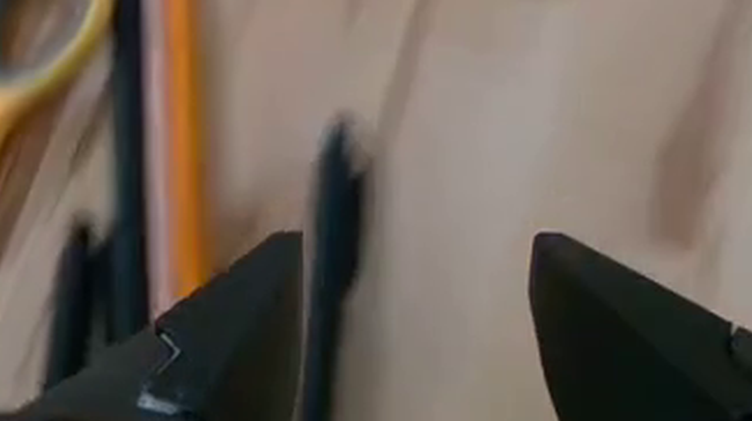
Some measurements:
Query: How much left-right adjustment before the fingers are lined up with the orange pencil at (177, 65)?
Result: Left: 0.063 m.
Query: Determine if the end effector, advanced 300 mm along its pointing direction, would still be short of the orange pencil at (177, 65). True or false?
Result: False.
